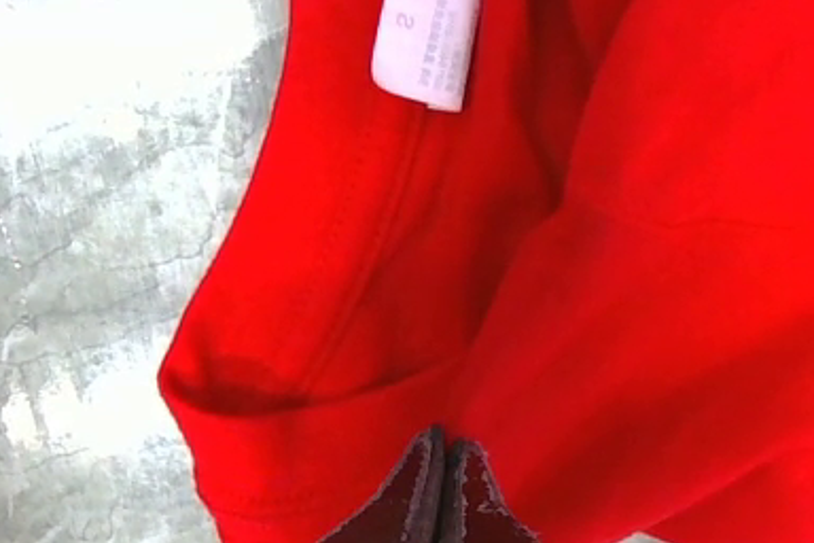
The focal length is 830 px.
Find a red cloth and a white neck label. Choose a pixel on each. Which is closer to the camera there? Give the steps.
Red cloth: pixel (772, 261), depth ≈ 17.1 cm
White neck label: pixel (429, 18), depth ≈ 14.5 cm
Depths: 14.5 < 17.1
Closer: white neck label
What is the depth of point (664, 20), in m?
0.151
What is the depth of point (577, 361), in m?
0.162
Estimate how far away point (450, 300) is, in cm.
17.0
